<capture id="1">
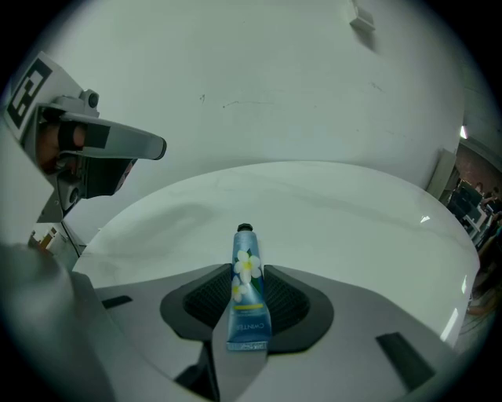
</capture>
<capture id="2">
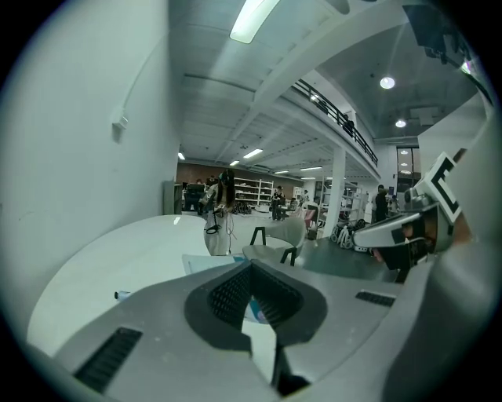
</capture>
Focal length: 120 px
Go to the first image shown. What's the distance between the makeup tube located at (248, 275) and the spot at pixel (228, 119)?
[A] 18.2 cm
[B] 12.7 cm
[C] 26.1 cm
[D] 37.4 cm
D
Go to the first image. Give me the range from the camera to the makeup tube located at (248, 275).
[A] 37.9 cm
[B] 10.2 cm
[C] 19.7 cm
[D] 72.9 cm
B
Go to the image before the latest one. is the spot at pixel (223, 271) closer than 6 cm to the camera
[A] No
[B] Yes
A
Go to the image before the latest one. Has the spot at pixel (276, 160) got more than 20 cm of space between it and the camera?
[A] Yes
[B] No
A
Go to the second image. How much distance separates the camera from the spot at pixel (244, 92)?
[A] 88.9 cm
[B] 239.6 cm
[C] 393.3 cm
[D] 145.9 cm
D
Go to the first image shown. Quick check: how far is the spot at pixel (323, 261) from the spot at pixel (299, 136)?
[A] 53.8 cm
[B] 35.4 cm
B
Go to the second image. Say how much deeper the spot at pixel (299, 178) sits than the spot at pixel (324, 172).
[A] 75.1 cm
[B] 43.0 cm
A
